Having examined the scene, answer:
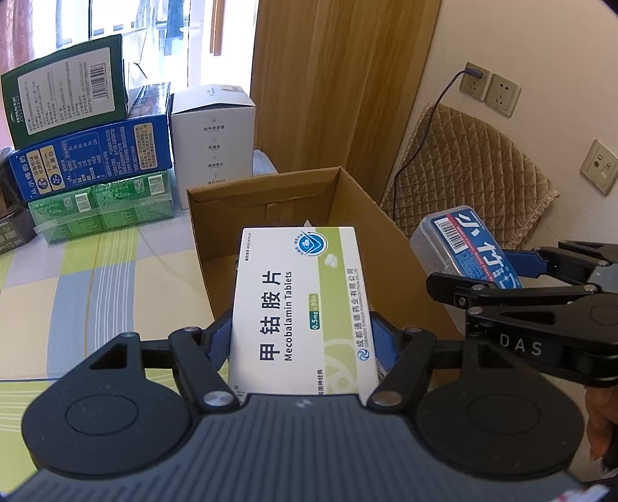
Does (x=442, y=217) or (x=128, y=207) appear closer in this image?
(x=442, y=217)

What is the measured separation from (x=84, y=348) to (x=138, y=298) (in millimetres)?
111

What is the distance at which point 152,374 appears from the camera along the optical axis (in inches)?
11.02

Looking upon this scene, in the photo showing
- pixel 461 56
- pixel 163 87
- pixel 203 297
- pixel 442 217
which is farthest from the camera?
pixel 461 56

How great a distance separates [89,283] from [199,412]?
415mm

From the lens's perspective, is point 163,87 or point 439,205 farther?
point 439,205

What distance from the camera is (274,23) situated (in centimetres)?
45.3

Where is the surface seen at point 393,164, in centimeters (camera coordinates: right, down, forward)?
(30.3, -27.4, 90.3)

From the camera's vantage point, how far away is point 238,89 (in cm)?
45.6

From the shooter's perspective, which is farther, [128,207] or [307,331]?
[128,207]

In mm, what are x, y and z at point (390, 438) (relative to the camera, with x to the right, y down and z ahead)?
(18, 39, 47)

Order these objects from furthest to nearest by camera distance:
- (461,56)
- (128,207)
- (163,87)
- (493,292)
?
(461,56)
(163,87)
(128,207)
(493,292)

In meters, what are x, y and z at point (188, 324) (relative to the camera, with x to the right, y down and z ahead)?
(-0.145, 0.100, 0.337)

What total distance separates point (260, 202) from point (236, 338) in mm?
262

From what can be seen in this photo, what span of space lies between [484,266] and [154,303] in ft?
1.23

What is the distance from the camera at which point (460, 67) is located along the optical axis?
0.57 meters

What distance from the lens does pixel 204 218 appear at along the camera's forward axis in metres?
0.35

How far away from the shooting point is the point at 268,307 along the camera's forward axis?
5.50 inches

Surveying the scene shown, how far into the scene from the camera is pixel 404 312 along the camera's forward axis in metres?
0.33

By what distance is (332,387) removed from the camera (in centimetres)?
11.6

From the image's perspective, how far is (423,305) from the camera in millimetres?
294

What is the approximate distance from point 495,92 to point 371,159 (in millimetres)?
439

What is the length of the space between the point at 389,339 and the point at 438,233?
0.302ft
